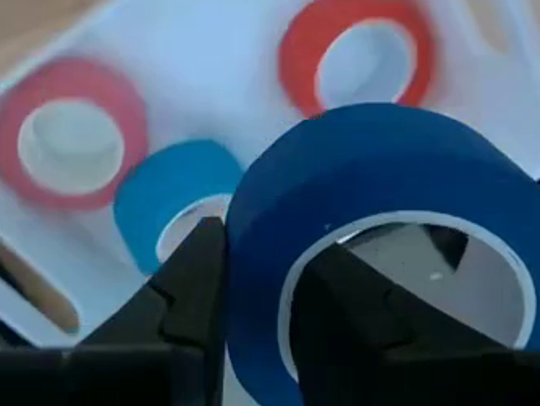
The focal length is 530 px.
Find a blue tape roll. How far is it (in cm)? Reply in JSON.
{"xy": [191, 172], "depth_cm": 22.1}
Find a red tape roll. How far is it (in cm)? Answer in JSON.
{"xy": [70, 141], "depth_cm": 21.2}
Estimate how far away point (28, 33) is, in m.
0.223
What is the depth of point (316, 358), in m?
0.079
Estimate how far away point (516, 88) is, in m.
0.196
